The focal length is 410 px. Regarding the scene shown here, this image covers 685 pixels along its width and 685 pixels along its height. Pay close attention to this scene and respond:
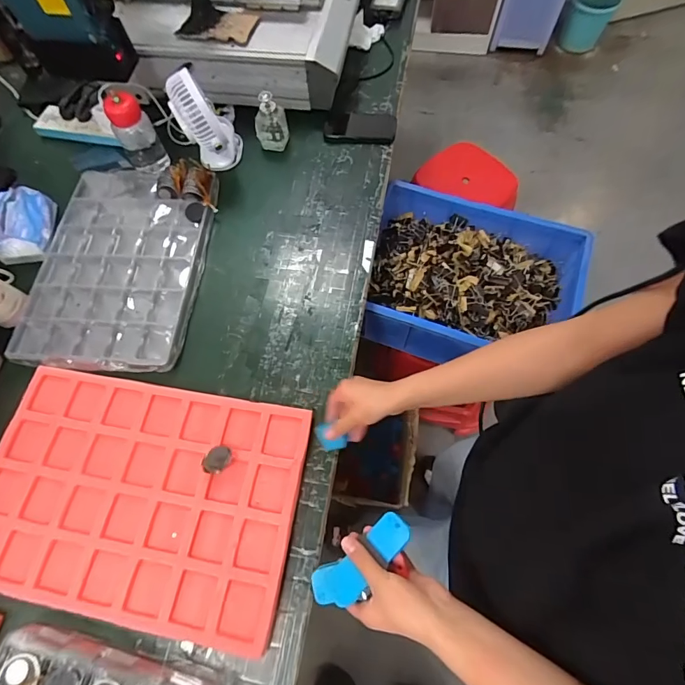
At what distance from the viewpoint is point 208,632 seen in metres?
0.558

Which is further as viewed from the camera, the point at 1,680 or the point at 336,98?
the point at 336,98

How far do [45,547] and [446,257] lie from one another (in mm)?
875

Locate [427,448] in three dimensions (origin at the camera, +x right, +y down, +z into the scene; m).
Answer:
(0.284, 0.350, 1.378)

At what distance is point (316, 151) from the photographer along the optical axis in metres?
0.902

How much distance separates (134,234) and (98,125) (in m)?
0.348

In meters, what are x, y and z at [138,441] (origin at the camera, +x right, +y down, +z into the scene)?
(-0.330, 0.159, 0.660)

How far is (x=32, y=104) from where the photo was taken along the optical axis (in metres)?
1.035

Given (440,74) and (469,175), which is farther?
(440,74)

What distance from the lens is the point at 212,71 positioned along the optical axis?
870mm

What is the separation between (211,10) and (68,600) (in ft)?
3.655

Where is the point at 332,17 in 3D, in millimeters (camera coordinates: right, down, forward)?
(-22, -698, 844)

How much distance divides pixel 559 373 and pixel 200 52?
3.076 ft

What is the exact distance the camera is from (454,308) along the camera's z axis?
0.852 metres

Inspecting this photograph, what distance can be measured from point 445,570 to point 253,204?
744mm

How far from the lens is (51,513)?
0.624m

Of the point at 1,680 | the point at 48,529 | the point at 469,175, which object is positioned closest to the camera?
the point at 1,680

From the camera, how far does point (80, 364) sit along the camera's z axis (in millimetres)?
708

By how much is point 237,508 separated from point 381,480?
702 millimetres

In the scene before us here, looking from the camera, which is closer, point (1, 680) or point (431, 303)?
point (1, 680)

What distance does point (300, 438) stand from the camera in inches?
25.55

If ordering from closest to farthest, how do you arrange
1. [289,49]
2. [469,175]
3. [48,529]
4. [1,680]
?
[1,680] → [48,529] → [289,49] → [469,175]

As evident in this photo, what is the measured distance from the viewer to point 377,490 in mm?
1236
